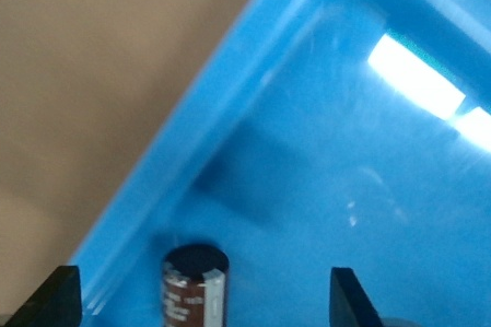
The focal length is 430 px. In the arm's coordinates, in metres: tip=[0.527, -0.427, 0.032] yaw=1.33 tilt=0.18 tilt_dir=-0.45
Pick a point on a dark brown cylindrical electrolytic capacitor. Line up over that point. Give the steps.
Dark brown cylindrical electrolytic capacitor: at (196, 268)
Spot straight below the gripper: (206, 285)
Gap right in the picture ≈ -0.005 m
Gap up in the picture ≈ 0.003 m
Picture right, in the arm's axes = (cos(yaw), sin(yaw)) = (cos(1.33), sin(1.33)) = (0.238, 0.971)
Picture up, in the arm's axes = (-sin(yaw), cos(yaw)) = (-0.971, 0.238)
Move = gap right * picture right + gap up * picture up = -0.005 * (0.238, 0.971) + 0.003 * (-0.971, 0.238) = (-0.004, -0.004) m
New position = tip + move = (0.527, -0.427) + (-0.004, -0.004) = (0.523, -0.431) m
Distance to move = sqrt((-0.004)^2 + (-0.004)^2) = 0.006 m
Lined up already (within 0.02 m)? 0.006 < 0.02, so yes
